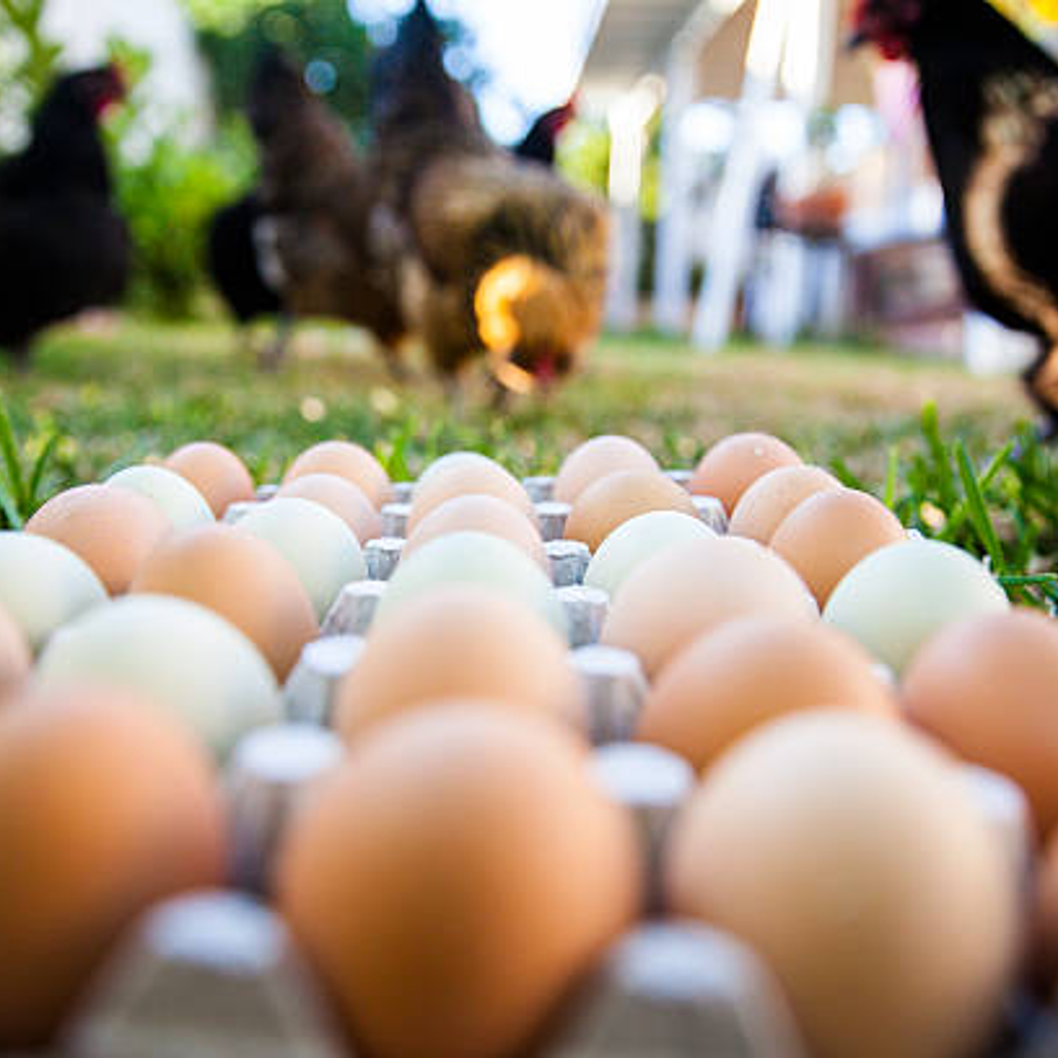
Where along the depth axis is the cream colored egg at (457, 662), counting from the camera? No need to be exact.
23 centimetres.
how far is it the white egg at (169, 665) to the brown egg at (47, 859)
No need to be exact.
6 centimetres.
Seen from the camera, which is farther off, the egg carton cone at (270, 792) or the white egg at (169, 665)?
The white egg.
